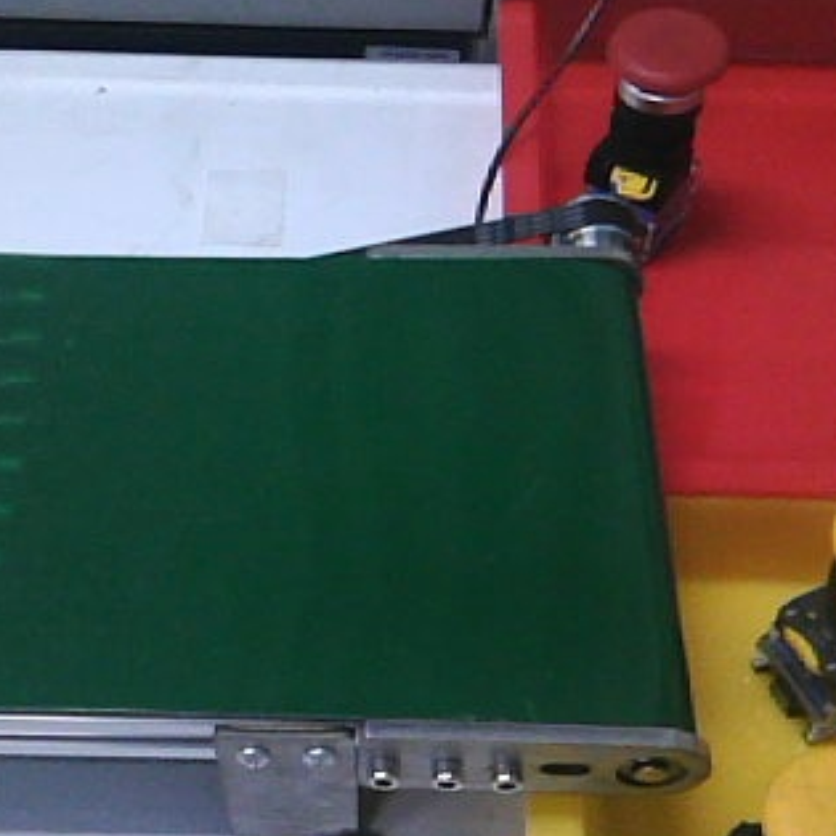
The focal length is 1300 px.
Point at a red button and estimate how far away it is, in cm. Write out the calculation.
Pixel: (670, 51)
Opposite edges: (609, 53), (728, 53)
Size in the image = 728 - 609 = 119 px
Physical size ≈ 3.7 cm
Distance = focal length · physical size / size in the image = 1300 · 3.7 / 119 = 40.4 cm
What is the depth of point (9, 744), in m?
0.31
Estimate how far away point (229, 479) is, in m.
0.34
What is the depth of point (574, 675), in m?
0.30
